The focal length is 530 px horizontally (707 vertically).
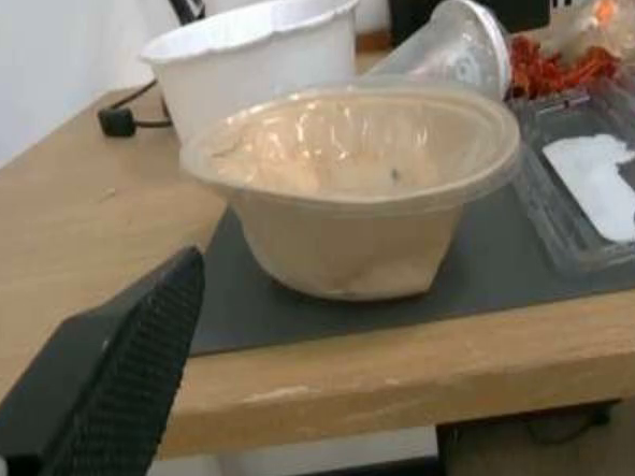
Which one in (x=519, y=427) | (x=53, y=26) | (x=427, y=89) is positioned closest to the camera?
(x=427, y=89)

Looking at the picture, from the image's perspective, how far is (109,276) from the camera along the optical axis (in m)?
0.395

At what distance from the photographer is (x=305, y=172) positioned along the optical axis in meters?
0.365

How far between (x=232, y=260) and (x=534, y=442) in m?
0.987

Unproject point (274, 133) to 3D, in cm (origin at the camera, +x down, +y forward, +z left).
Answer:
(-5.5, 37.2, 2.9)

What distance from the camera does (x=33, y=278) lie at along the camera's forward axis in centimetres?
41.9

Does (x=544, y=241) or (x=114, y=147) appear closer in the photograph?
(x=544, y=241)

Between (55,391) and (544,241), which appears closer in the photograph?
(55,391)

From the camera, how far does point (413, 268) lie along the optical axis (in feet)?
0.867

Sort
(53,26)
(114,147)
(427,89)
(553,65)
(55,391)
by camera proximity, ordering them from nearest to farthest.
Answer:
(55,391)
(427,89)
(553,65)
(114,147)
(53,26)

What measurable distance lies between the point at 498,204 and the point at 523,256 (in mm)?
56

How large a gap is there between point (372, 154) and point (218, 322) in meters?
0.127

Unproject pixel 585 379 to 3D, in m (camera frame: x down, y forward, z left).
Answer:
(0.048, 0.226, -0.121)

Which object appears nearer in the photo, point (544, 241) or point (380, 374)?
point (380, 374)

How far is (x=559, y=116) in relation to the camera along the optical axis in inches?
15.95

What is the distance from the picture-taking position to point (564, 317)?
24.5cm

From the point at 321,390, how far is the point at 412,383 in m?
0.043

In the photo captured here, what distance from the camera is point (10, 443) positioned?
7.3 centimetres

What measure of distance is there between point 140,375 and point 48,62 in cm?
93.3

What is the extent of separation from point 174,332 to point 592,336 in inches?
7.86

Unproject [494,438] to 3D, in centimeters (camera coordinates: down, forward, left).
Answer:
(34.0, 115.4, -40.1)

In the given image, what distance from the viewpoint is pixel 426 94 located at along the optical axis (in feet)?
1.084

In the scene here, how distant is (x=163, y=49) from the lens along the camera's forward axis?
557mm
